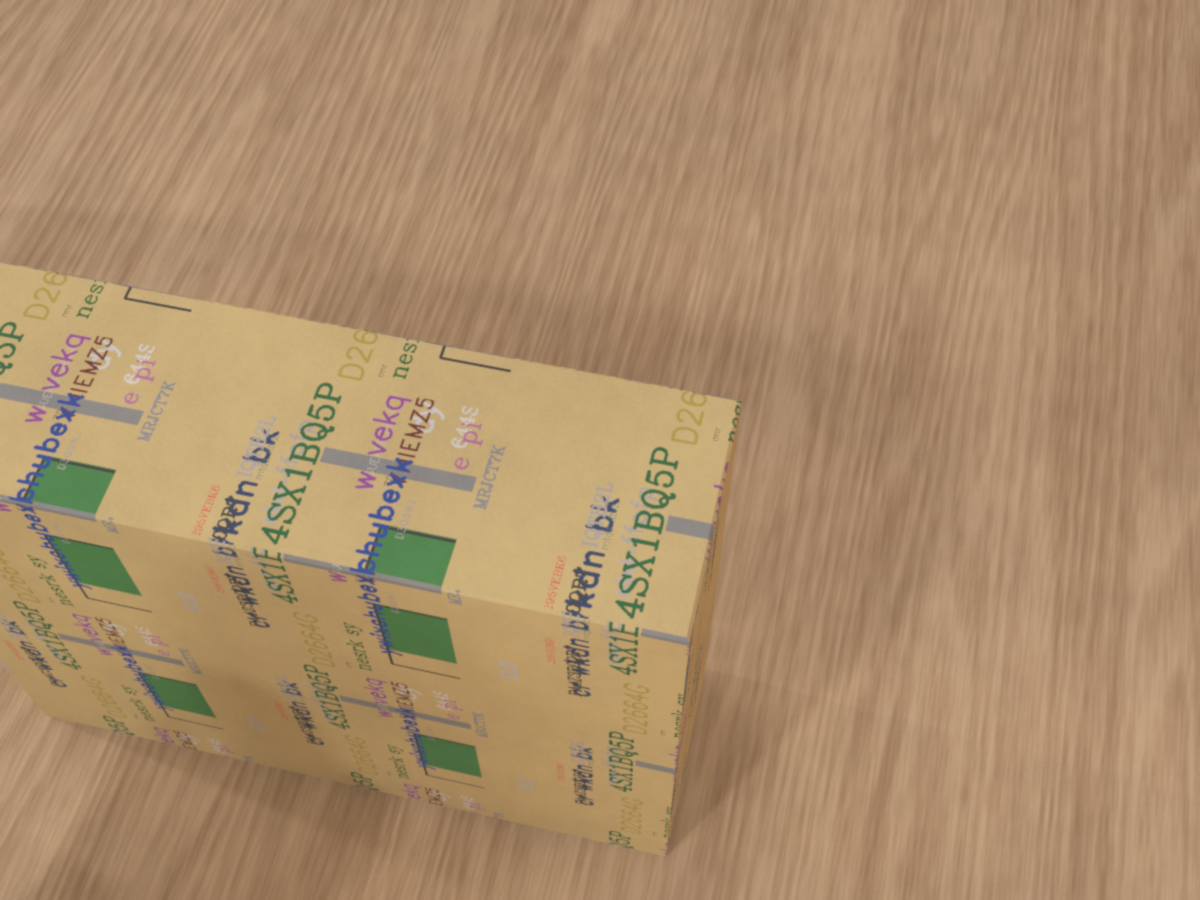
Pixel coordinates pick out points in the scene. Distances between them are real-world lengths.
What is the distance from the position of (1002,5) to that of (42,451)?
0.47 metres

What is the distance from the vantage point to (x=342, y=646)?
35.9 centimetres

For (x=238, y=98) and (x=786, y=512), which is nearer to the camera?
(x=786, y=512)

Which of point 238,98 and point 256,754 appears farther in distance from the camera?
point 238,98

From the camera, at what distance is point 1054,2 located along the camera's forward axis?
25.16 inches

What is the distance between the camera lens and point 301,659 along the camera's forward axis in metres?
0.37

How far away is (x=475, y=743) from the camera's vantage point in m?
0.40

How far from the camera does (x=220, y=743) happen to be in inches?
17.70

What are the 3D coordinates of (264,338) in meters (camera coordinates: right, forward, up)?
(-0.081, 0.353, 0.027)

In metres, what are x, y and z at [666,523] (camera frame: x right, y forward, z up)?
(0.015, 0.326, -0.016)

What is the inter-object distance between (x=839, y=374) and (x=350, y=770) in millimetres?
225

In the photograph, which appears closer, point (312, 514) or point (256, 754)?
point (312, 514)

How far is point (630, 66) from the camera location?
2.034 feet

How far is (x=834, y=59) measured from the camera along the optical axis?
62.2 centimetres

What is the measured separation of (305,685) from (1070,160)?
379 mm

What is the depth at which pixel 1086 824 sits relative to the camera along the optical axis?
0.45m

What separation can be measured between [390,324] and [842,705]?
217 millimetres

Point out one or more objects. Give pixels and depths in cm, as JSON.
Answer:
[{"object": "box", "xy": [358, 552], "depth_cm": 32.2}]
